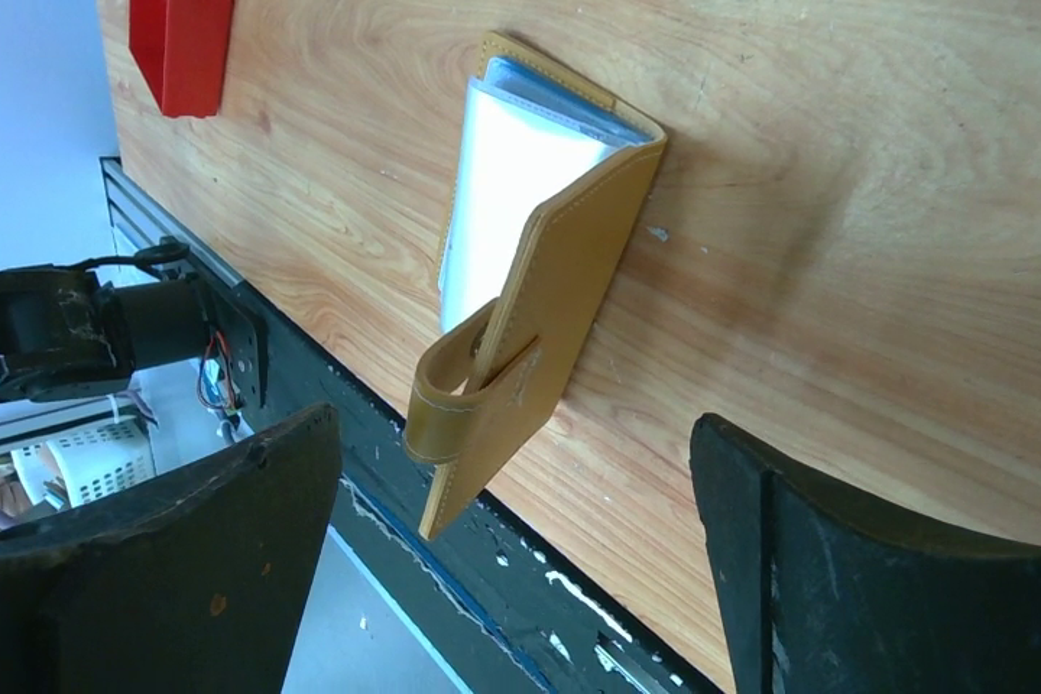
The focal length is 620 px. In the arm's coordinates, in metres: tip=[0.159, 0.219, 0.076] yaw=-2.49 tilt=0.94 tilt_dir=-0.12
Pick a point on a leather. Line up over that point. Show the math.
Leather: at (505, 360)
Going straight down, the gripper lands at: (514, 418)
Gap right in the image ≈ -0.008 m
Gap up in the image ≈ 0.011 m
Image right, in the arm's axes = (cos(yaw), sin(yaw)) = (cos(-2.49), sin(-2.49)) = (-0.795, -0.606)
Image up, in the arm's axes = (-sin(yaw), cos(yaw)) = (0.606, -0.795)
Move = gap right · image right + gap up · image up = -0.008 · (-0.795, -0.606) + 0.011 · (0.606, -0.795) = (0.013, -0.004) m
New position = tip + move = (0.159, 0.219) + (0.013, -0.004) = (0.172, 0.215) m
Length of the move = √(0.013² + (-0.004)²) = 0.014 m
Lined up before the move (within 0.02 m)? 0.014 < 0.02, so yes
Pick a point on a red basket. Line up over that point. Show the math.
Red basket: at (177, 28)
Going straight down, the gripper lands at: (514, 418)
Gap right in the image ≈ -0.304 m
Gap up in the image ≈ 0.134 m
Image right, in the arm's axes = (cos(yaw), sin(yaw)) = (cos(-2.49), sin(-2.49)) = (-0.795, -0.606)
Image up, in the arm's axes = (-sin(yaw), cos(yaw)) = (0.606, -0.795)
Move = gap right · image right + gap up · image up = -0.304 · (-0.795, -0.606) + 0.134 · (0.606, -0.795) = (0.323, 0.078) m
New position = tip + move = (0.159, 0.219) + (0.323, 0.078) = (0.482, 0.297) m
Length of the move = √(0.323² + 0.078²) = 0.332 m
Lined up before the move (within 0.02 m)? 0.332 ≥ 0.02, so no
